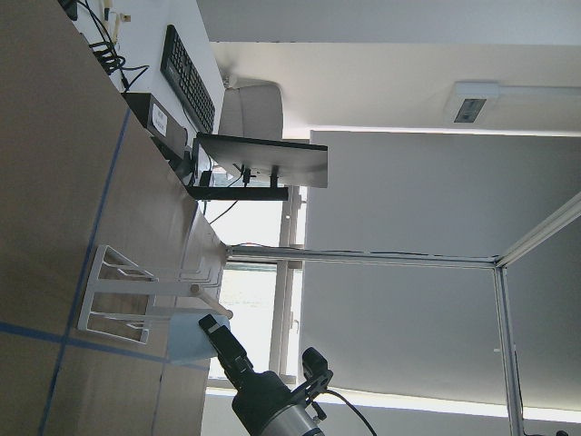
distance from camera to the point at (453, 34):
85 in
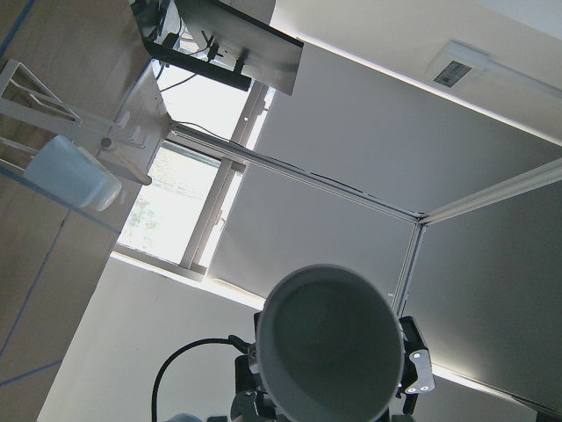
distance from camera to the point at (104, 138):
21 in
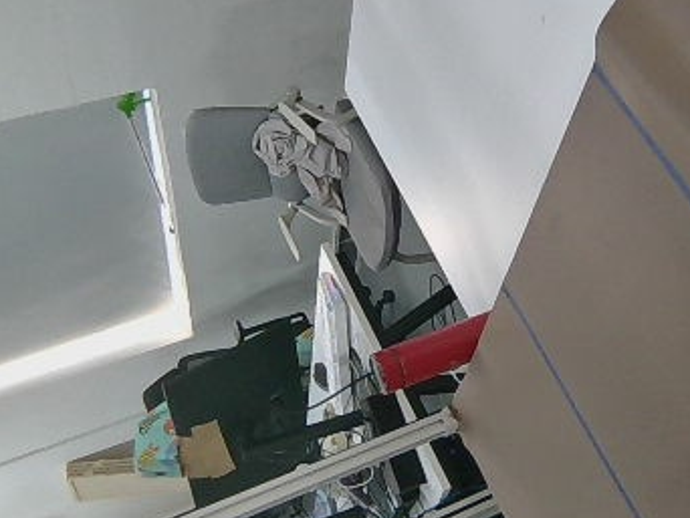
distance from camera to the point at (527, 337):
45 in
